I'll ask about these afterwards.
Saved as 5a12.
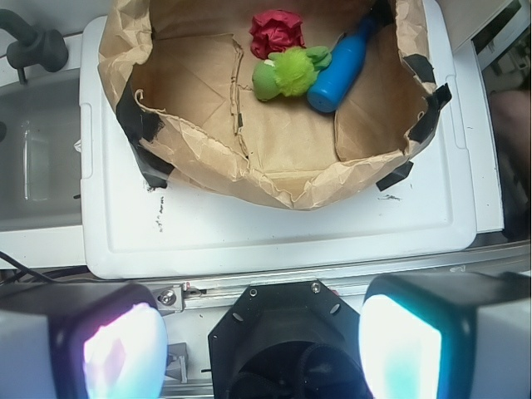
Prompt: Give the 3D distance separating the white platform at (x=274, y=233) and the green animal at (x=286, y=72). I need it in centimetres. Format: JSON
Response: {"result_cm": 15.3}

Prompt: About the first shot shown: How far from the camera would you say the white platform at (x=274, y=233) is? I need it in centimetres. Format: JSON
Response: {"result_cm": 27.6}

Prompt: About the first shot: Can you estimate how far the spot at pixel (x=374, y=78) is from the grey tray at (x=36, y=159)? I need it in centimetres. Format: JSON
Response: {"result_cm": 38.8}

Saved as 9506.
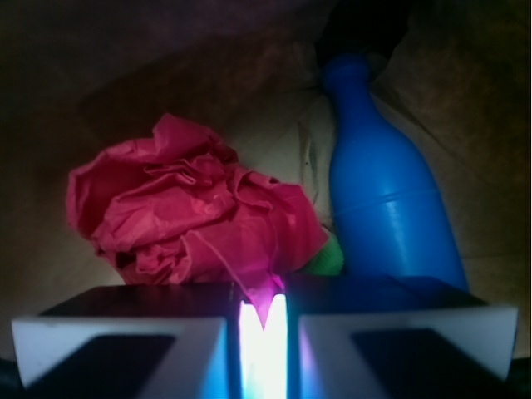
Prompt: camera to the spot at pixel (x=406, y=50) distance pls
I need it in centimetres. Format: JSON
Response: {"result_cm": 8.8}

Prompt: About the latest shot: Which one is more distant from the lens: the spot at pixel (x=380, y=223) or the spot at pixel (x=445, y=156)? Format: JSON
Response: {"result": "spot at pixel (x=445, y=156)"}

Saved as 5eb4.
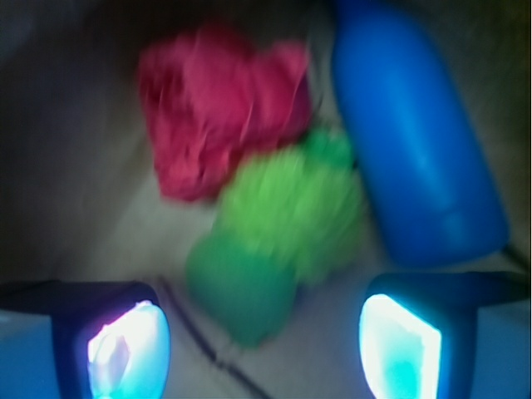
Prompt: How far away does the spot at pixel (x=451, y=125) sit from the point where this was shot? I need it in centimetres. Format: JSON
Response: {"result_cm": 7.2}

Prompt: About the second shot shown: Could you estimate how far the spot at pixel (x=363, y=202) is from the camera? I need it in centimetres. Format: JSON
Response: {"result_cm": 8.1}

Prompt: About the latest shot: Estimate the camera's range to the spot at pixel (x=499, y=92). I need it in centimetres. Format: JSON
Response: {"result_cm": 9.5}

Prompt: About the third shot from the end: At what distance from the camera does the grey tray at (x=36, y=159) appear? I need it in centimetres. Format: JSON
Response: {"result_cm": 29.9}

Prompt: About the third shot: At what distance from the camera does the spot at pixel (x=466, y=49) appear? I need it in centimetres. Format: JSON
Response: {"result_cm": 9.6}

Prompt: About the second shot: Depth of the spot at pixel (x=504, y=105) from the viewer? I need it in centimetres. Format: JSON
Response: {"result_cm": 8.6}

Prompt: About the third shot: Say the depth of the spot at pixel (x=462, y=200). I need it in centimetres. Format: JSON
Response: {"result_cm": 6.9}

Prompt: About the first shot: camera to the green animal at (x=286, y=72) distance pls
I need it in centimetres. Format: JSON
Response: {"result_cm": 24.9}

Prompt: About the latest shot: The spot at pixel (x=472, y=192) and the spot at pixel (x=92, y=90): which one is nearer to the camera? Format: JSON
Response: {"result": "spot at pixel (x=472, y=192)"}

